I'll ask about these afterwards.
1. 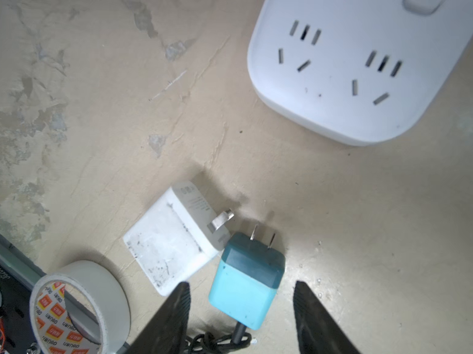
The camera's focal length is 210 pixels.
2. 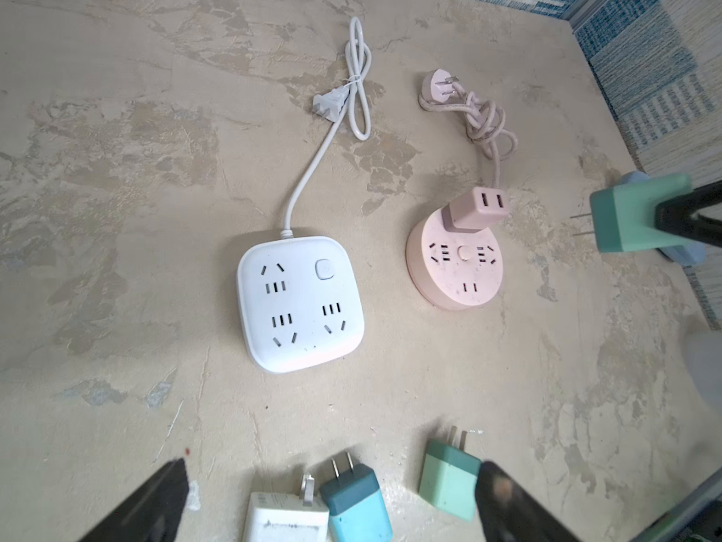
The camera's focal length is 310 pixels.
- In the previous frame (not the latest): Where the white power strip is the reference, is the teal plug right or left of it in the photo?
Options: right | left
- left
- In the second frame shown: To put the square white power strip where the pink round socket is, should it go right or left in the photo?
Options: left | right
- right
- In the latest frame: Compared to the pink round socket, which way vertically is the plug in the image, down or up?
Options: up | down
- down
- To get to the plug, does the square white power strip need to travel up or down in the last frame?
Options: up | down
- down
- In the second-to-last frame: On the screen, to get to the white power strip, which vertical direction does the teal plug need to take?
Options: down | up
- up
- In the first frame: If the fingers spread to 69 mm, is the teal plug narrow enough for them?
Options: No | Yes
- Yes
